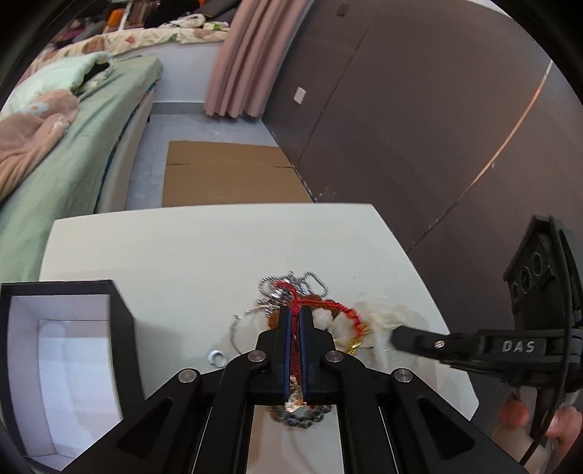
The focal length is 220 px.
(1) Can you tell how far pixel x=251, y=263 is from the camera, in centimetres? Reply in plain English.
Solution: The distance between the lens and pixel x=251, y=263 is 20.2 centimetres.
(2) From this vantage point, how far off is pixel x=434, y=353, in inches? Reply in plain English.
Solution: From where the picture was taken, pixel x=434, y=353 is about 4.6 inches away.
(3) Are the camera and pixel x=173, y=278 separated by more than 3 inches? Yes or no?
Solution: yes
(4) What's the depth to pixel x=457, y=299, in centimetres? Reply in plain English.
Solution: Pixel x=457, y=299 appears at a camera distance of 50.3 centimetres.
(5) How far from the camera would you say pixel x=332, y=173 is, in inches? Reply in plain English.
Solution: Relative to the camera, pixel x=332, y=173 sits at a depth of 36.2 inches.
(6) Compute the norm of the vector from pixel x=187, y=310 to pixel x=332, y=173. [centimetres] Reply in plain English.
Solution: The 3D distance between pixel x=187, y=310 and pixel x=332, y=173 comes to 89.3 centimetres.
